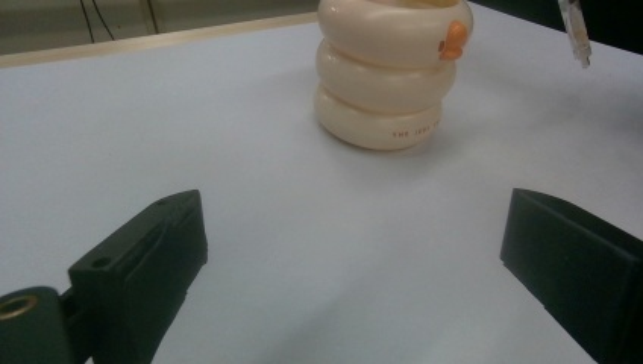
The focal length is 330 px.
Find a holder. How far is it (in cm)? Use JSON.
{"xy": [390, 69], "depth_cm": 20.6}
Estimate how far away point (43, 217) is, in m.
0.186
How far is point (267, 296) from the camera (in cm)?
16.1
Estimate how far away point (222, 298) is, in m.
0.159
